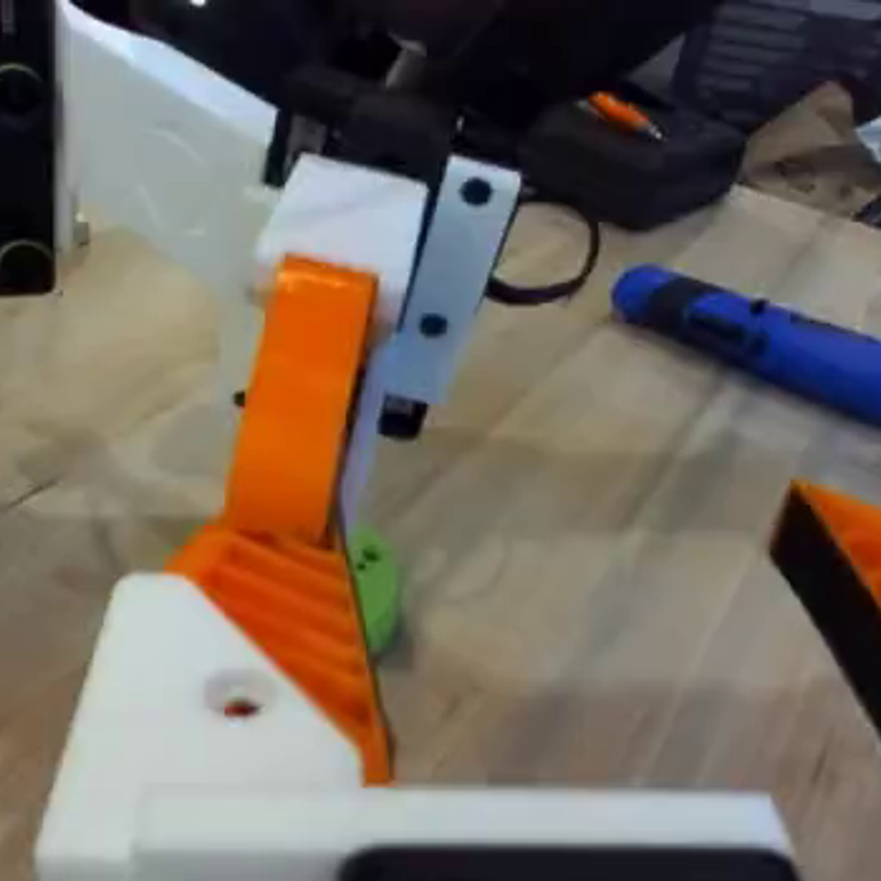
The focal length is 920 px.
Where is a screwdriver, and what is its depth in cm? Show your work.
Pixel: (839, 367)
Opposite edges: (788, 388), (815, 320)
Apparent span = √((815 − 788)² + (388 − 320)²) = 73 px
Real span ≈ 4.3 cm
Depth = focal length × real span / apparent span = 920 × 4.3 / 73 = 54.2 cm
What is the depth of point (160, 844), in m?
0.088
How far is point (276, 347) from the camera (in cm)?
16.5
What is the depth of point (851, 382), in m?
0.542
